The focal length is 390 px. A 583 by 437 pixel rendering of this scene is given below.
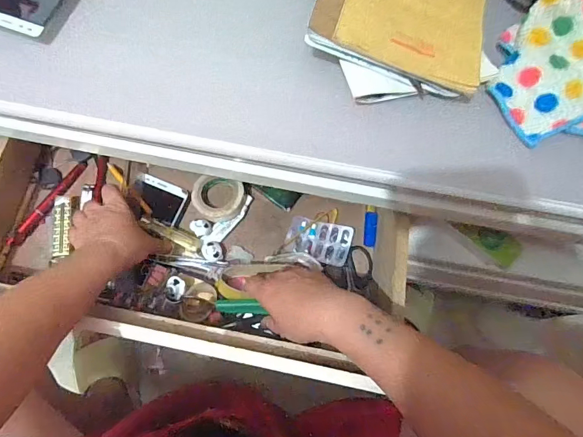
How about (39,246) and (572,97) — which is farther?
(39,246)

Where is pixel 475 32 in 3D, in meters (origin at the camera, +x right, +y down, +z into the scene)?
(0.161, -0.167, 0.371)

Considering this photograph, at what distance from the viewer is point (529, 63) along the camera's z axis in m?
0.366

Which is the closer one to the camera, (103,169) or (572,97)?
(572,97)

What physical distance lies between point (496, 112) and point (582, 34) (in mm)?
87

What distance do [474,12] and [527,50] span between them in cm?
6.0

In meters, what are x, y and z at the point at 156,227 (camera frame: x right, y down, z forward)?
(-0.176, 0.012, 0.478)

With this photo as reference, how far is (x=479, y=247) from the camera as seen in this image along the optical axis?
0.607 metres

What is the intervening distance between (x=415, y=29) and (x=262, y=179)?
0.668 feet

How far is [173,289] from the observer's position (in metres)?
0.452

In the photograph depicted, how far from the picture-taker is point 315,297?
377 millimetres

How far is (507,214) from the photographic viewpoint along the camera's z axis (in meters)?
0.401

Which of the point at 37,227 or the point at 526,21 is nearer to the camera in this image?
the point at 526,21

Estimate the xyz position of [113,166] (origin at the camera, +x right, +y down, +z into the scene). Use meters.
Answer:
(-0.246, -0.070, 0.501)

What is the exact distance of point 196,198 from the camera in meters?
0.496

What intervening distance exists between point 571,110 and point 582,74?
3.1 cm

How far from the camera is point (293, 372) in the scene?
37.4 centimetres

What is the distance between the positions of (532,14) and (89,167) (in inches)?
20.29

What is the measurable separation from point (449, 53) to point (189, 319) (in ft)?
1.229

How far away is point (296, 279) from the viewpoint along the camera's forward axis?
40.2 cm

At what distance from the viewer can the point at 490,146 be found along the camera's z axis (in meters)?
0.371
